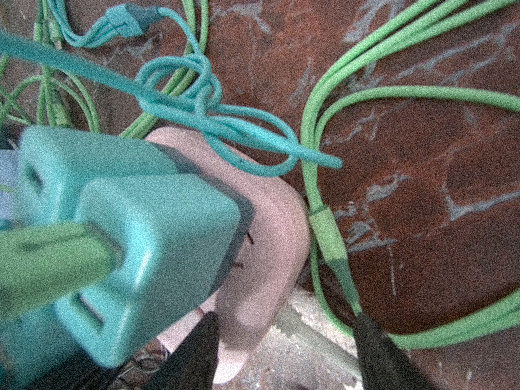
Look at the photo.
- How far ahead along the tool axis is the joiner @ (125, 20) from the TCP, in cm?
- roughly 10.3 cm
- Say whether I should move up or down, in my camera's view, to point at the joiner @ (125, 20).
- up
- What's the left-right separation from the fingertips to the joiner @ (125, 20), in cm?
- 9.4 cm left
